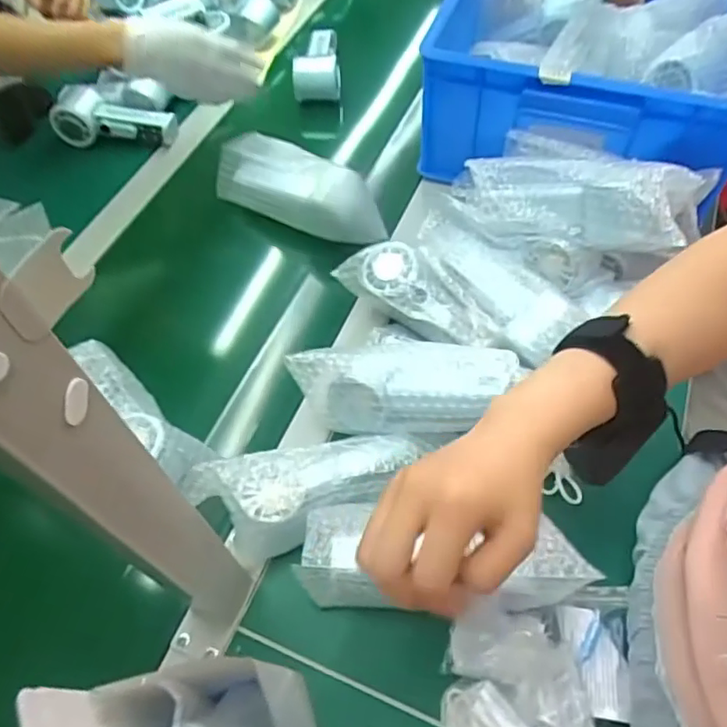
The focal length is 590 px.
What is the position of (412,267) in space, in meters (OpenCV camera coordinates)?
(0.046, -0.090, 0.562)

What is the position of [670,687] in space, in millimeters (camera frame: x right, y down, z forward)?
(178, 188, 345)

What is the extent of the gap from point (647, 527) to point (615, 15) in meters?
0.613

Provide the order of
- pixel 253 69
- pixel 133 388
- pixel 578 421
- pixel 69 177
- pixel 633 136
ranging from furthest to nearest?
pixel 69 177 > pixel 253 69 > pixel 633 136 > pixel 133 388 > pixel 578 421

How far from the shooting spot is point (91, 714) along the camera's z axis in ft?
0.873

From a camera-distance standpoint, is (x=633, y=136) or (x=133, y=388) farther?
(x=633, y=136)

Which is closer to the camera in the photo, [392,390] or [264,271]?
[392,390]

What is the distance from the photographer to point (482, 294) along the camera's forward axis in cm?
54.8

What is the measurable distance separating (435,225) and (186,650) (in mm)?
453

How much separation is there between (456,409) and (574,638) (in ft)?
0.621

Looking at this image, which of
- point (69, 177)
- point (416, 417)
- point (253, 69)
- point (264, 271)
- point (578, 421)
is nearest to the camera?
point (578, 421)

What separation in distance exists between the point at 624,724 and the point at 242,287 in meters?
0.649

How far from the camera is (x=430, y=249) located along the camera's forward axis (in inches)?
21.90

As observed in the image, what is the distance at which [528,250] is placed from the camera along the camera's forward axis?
56.3cm

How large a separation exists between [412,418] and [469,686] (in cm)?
20.1

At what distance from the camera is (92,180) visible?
91.8cm

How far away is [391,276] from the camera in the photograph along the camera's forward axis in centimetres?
57.2

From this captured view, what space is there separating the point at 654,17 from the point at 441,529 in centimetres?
71.6

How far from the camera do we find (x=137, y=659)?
2.180 feet

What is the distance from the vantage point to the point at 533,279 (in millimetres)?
524

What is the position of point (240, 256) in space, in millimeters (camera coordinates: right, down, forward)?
(-164, -143, 793)

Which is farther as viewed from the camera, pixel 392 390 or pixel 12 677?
pixel 12 677

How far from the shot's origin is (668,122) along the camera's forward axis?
1.929ft
